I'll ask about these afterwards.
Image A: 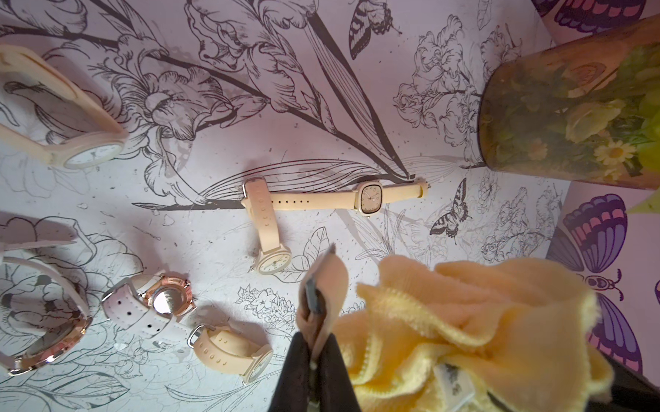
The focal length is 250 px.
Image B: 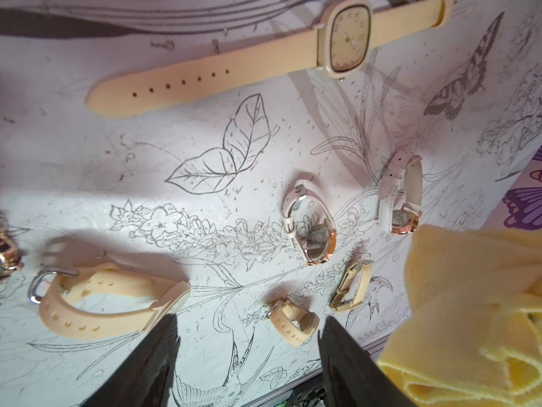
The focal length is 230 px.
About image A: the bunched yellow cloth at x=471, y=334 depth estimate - 3.4 inches.
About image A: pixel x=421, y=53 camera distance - 10.8 inches.
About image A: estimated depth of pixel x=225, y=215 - 7.7 inches.
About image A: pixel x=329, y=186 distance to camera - 9.5 inches.
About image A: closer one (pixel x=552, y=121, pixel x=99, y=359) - Pixel x=99, y=359.
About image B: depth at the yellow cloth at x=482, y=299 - 4.8 inches.
